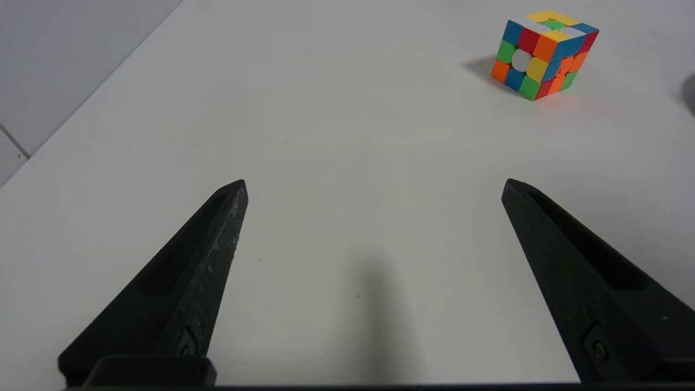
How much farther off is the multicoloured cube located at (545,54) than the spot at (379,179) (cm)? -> approx. 4.3 cm
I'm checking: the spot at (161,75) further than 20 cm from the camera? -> yes
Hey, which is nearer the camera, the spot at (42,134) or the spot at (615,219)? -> the spot at (615,219)
